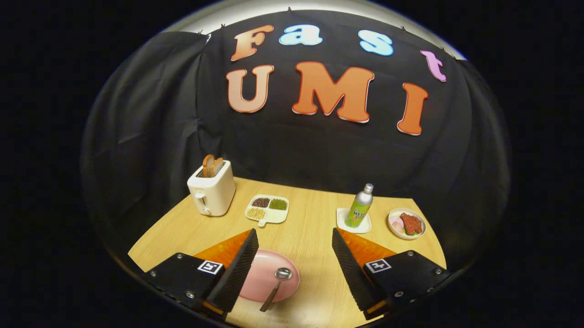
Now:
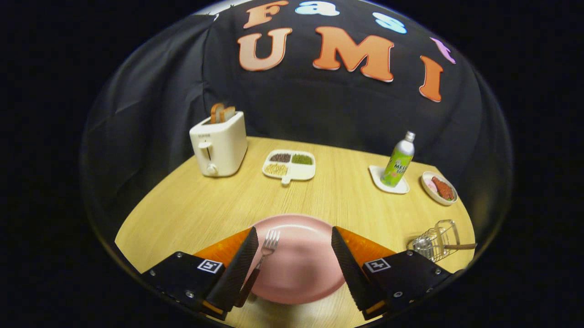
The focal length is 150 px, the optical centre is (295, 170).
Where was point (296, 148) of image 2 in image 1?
[276, 192]
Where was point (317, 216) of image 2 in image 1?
[281, 252]
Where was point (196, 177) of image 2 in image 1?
[194, 214]
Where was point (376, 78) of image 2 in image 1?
[352, 120]
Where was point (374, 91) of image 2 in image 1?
[349, 134]
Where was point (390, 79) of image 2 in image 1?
[366, 119]
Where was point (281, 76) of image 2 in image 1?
[265, 120]
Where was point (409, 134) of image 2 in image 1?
[366, 187]
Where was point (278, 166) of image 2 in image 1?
[257, 210]
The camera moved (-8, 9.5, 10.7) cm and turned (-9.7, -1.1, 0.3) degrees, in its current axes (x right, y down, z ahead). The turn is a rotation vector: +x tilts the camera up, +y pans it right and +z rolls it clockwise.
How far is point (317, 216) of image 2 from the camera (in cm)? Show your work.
In image 1: (281, 252)
Lens distortion: too large to triangulate
Depth ~ 31.8 cm
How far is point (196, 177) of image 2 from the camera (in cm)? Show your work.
In image 1: (194, 214)
Lens distortion: too large to triangulate
Depth ~ 40.1 cm
